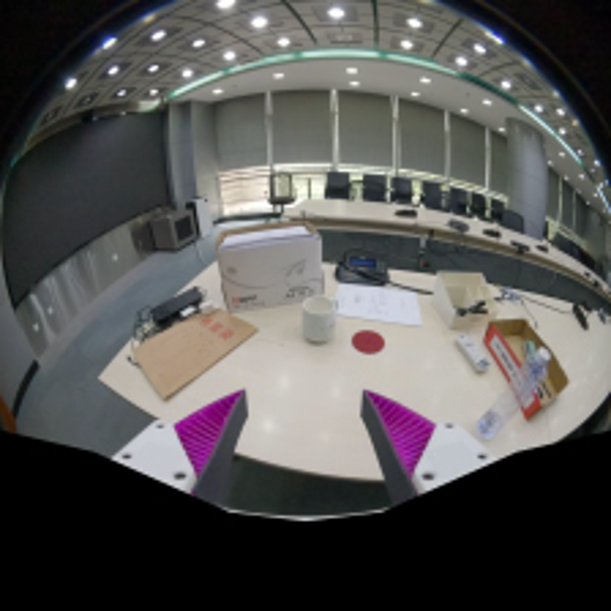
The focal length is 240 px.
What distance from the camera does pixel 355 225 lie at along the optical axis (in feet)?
6.295

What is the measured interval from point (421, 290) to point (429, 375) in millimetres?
419

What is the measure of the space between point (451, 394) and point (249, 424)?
1.512 feet

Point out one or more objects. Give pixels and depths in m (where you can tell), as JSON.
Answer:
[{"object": "cup", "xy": [320, 323], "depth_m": 0.588}, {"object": "open carton", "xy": [519, 366]}, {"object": "bench", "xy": [301, 383], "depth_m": 0.525}, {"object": "large box", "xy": [271, 265], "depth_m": 0.695}, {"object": "flat board", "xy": [192, 350], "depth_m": 0.602}]

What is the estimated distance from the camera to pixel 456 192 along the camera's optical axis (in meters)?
4.198

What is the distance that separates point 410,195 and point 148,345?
5.442m

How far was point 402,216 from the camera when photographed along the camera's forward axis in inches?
77.92

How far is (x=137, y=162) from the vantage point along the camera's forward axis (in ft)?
8.839

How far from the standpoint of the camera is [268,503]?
33.65 inches

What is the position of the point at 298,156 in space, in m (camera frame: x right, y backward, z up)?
(-0.182, -4.498, 3.223)

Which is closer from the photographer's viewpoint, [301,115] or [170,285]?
[170,285]

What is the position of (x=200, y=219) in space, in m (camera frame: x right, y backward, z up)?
(-2.009, -3.982, 1.598)

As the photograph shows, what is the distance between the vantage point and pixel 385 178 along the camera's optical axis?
171.51 inches

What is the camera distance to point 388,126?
3.925 m

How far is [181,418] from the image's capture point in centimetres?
42.9

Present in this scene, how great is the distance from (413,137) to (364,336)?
18.333 ft

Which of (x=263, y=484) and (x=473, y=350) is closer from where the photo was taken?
(x=473, y=350)

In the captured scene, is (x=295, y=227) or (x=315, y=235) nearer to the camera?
(x=315, y=235)
